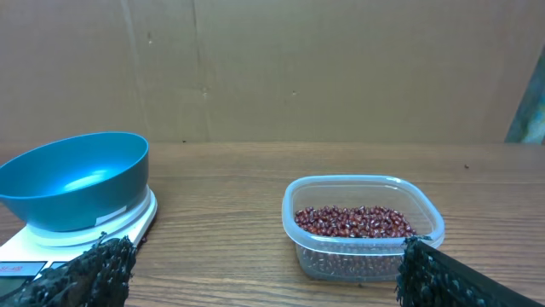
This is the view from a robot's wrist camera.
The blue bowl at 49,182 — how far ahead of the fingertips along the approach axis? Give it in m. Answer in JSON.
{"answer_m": 0.252}
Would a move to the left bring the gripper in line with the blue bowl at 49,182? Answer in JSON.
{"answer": true}
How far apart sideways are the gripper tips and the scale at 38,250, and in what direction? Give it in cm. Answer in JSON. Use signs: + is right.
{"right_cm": -26.6}
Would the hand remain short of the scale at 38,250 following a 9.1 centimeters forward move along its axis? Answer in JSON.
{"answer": true}
